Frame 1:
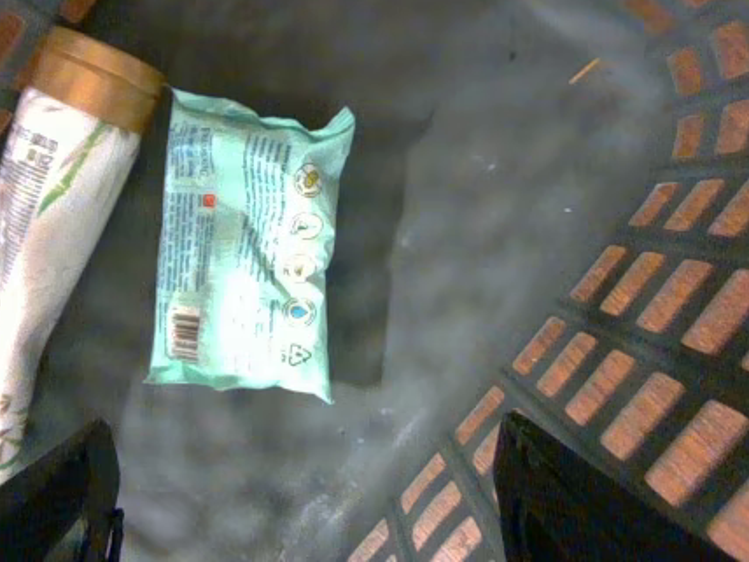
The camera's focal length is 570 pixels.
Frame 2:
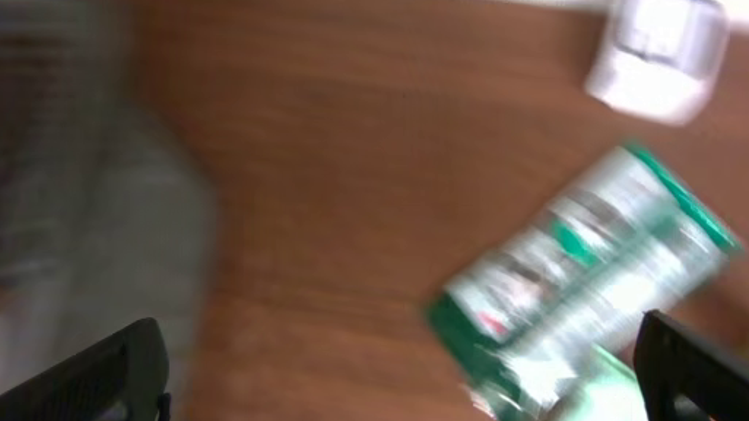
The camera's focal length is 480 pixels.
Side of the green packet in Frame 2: right.
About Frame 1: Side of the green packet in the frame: left.
